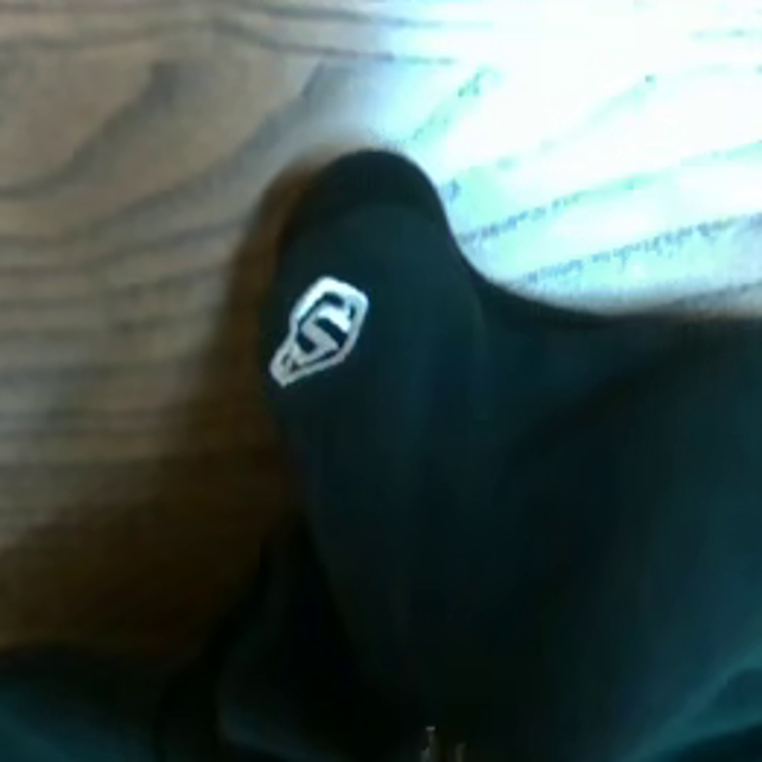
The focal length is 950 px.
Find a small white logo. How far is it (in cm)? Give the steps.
Position in the image: (334, 305)
Edge pixels: (302, 377), (341, 283)
Apparent size = sqrt((341 - 302)^2 + (377 - 283)^2) = 102 px
True size ≈ 2.1 cm
Distance = focal length * true size / apparent size = 950 * 2.1 / 102 = 19.6 cm
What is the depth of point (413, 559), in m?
0.21
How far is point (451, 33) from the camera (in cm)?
18.3
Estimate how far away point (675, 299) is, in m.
0.20
